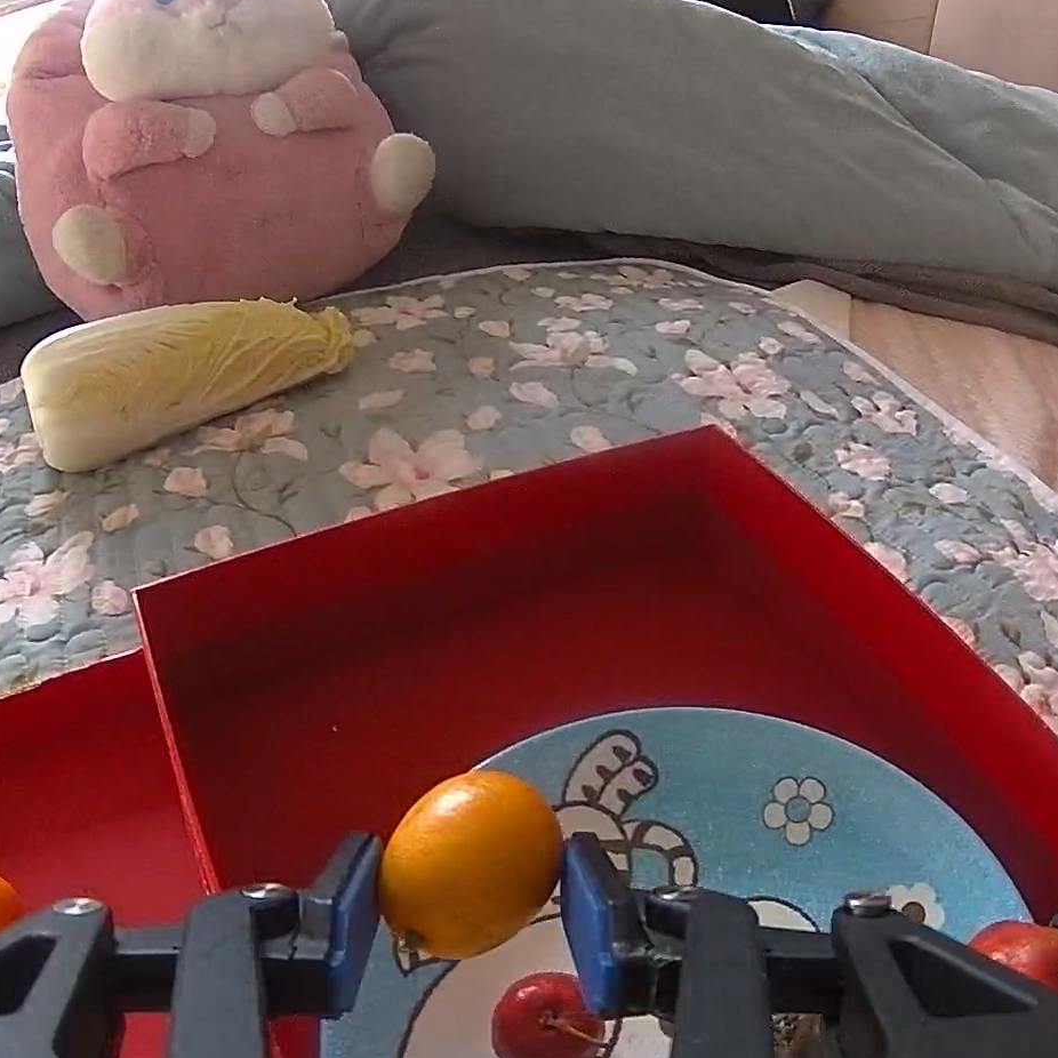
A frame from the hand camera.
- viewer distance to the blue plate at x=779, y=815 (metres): 0.26
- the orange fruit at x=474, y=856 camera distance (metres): 0.14
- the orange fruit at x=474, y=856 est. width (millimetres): 36
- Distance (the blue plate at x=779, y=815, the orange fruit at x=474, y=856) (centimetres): 15
